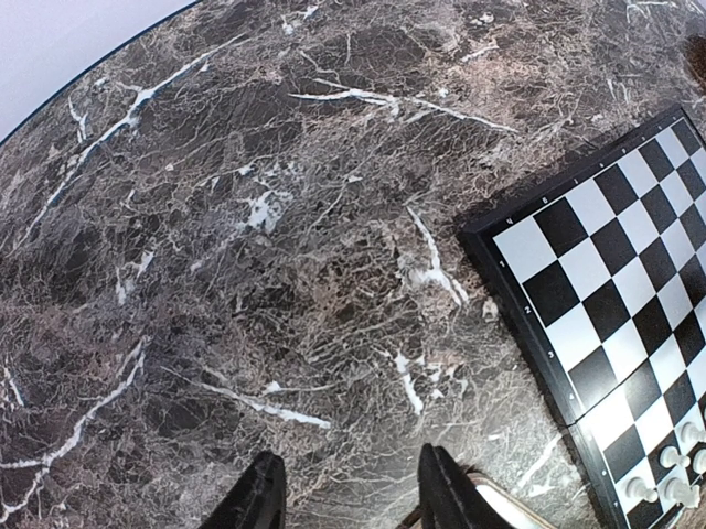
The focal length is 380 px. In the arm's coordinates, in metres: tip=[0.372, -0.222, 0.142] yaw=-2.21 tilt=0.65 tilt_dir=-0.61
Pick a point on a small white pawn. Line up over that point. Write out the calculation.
Small white pawn: at (638, 489)
Where the gripper would land: (355, 405)
Gap right in the picture ≈ 0.195 m
Gap up in the picture ≈ -0.081 m
Picture right, in the arm's axes = (cos(yaw), sin(yaw)) = (cos(-2.21), sin(-2.21)) = (-0.597, -0.803)
Picture up, in the arm's axes = (-sin(yaw), cos(yaw)) = (0.803, -0.597)
Move = gap right × picture right + gap up × picture up = 0.195 × (-0.597, -0.803) + (-0.081) × (0.803, -0.597) = (-0.181, -0.108) m
Goal = tip + move = (0.372, -0.222) + (-0.181, -0.108) = (0.191, -0.330) m
Distance to move = √((-0.181)² + (-0.108)²) = 0.211 m
Already lined up (within 0.02 m)? 0.211 ≥ 0.02, so no
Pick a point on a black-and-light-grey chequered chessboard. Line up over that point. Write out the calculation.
Black-and-light-grey chequered chessboard: at (594, 261)
Where the gripper would land: (355, 405)
Gap right in the picture ≈ 0.158 m
Gap up in the picture ≈ 0.081 m
Picture right, in the arm's axes = (cos(yaw), sin(yaw)) = (cos(-2.21), sin(-2.21)) = (-0.597, -0.803)
Picture up, in the arm's axes = (-sin(yaw), cos(yaw)) = (0.803, -0.597)
Move = gap right × picture right + gap up × picture up = 0.158 × (-0.597, -0.803) + 0.081 × (0.803, -0.597) = (-0.029, -0.175) m
Goal = tip + move = (0.372, -0.222) + (-0.029, -0.175) = (0.343, -0.397) m
Distance to move = √((-0.029)² + (-0.175)²) = 0.177 m
Already lined up (within 0.02 m)? 0.177 ≥ 0.02, so no
